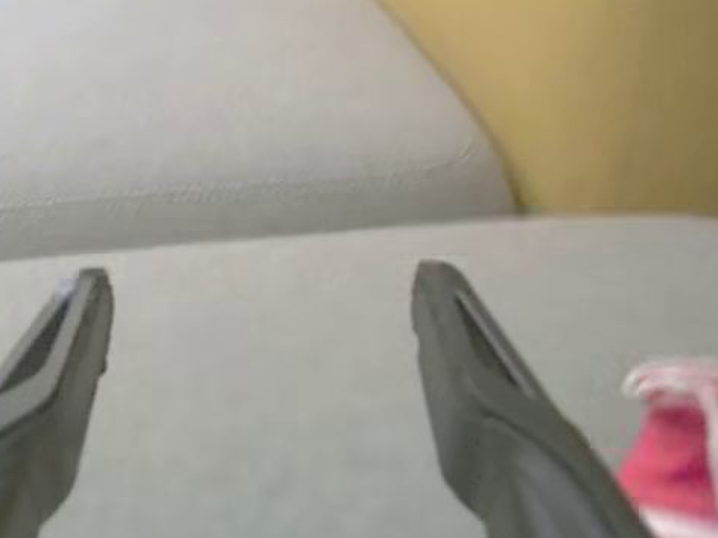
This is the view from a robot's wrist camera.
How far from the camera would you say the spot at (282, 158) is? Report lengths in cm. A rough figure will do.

52 cm.

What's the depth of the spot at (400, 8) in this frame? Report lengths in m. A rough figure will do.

0.91 m.

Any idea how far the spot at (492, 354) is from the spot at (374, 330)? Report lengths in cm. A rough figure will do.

22 cm.

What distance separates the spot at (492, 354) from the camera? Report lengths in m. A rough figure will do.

0.09 m.

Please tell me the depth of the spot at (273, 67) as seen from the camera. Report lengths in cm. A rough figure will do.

62 cm.

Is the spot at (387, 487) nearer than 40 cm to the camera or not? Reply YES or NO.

YES.

